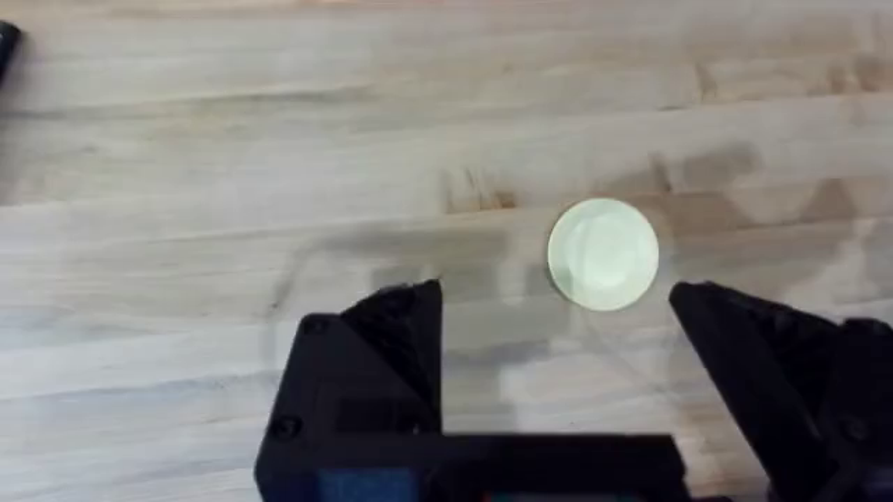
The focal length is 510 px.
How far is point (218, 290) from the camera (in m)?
0.50
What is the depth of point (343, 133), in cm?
51.2
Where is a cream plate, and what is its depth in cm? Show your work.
Position in the image: (602, 254)
Endpoints: (546, 254), (659, 254)
Span in the image = 659 − 546 = 113 px
Actual span ≈ 11.7 cm
Depth = focal length × actual span / span in the image = 510 × 11.7 / 113 = 52.8 cm
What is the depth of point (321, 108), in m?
0.51
